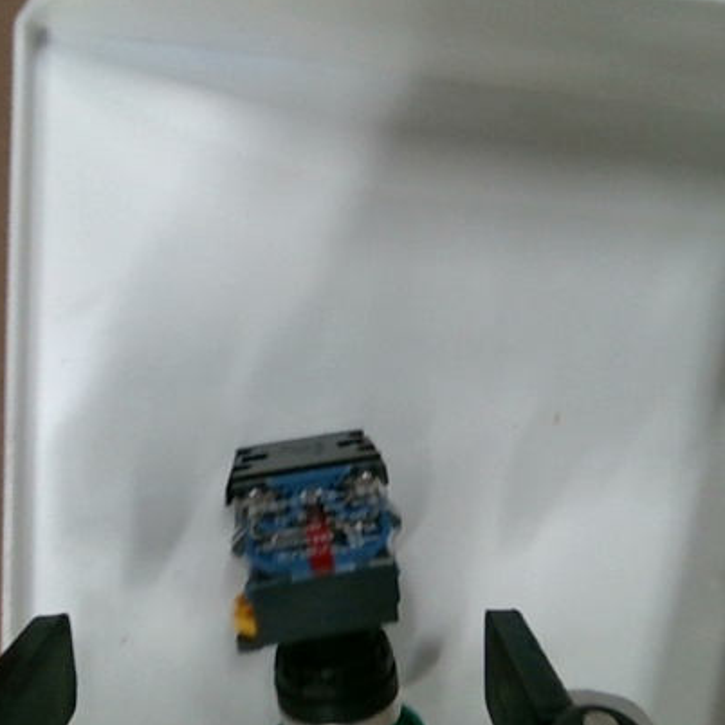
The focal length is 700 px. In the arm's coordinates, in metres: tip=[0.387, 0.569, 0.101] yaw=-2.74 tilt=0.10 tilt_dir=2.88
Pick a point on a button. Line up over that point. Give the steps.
Button: pixel (312, 558)
Spot straight below the gripper: (279, 624)
Offset right in the picture ≈ 0.008 m
Offset up in the picture ≈ 0.021 m
Picture right, in the arm's axes = (cos(yaw), sin(yaw)) = (cos(-2.74), sin(-2.74)) = (-0.920, -0.391)
Picture up, in the arm's axes = (-sin(yaw), cos(yaw)) = (0.391, -0.920)
Move = offset right × picture right + offset up × picture up = 0.008 × (-0.920, -0.391) + 0.021 × (0.391, -0.920) = (0.001, -0.022) m
Goal = tip + move = (0.387, 0.569) + (0.001, -0.022) = (0.388, 0.547) m
Distance to move = √(0.001² + (-0.022)²) = 0.022 m
Already lined up (within 0.02 m)? 0.022 ≥ 0.02, so no
